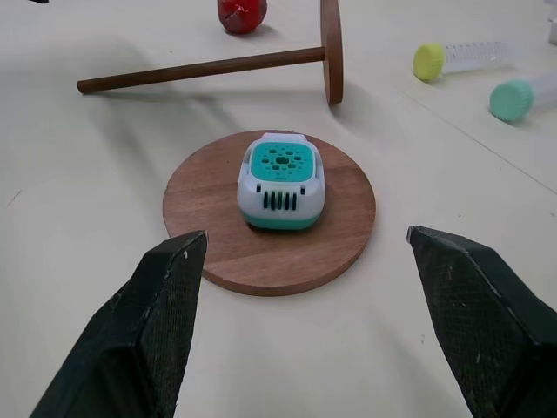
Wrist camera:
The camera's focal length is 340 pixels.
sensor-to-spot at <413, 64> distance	364 mm.
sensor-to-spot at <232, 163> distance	250 mm.
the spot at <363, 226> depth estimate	214 mm.
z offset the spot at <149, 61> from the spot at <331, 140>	92 mm.
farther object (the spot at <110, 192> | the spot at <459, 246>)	The spot at <110, 192>.
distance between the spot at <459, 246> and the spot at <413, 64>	347 mm.
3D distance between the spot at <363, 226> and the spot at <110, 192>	176 mm.
